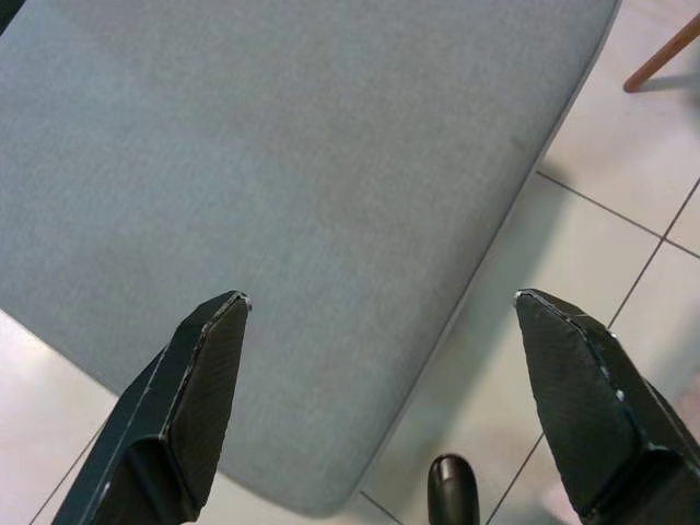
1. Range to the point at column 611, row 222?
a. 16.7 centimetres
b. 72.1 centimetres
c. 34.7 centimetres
b
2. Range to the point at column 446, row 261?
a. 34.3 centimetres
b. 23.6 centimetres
a
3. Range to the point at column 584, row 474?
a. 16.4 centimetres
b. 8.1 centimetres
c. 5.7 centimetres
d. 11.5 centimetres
b
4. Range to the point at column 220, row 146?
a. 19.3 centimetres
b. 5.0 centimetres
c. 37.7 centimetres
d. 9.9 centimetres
c
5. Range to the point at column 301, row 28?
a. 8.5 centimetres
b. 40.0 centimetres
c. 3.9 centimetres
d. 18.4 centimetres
b
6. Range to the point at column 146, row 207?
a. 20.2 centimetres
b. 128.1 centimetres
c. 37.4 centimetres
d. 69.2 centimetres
c
